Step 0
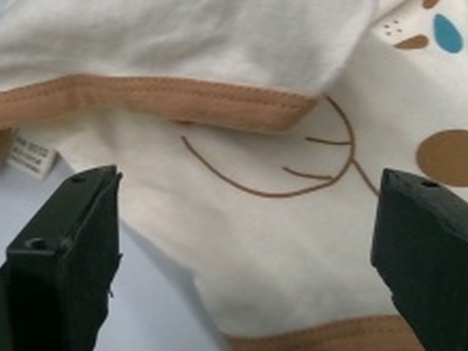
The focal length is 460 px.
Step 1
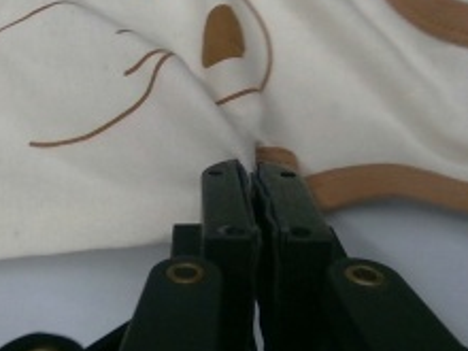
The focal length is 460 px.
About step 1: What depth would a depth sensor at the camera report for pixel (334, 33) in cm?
15.3 centimeters

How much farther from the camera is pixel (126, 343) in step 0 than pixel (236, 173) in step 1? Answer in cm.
3.8 centimeters

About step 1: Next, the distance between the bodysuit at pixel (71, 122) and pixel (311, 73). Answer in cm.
7.5 centimeters

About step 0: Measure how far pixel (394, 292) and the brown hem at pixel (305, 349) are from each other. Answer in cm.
4.2 centimeters

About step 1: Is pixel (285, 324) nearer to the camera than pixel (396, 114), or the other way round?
Pixel (285, 324)

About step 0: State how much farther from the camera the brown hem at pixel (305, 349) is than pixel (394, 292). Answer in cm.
3.3 centimeters

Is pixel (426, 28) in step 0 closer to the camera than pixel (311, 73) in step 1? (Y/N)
N

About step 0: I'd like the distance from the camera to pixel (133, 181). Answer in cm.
15.7 centimeters

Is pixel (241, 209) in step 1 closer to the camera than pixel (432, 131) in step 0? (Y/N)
Y

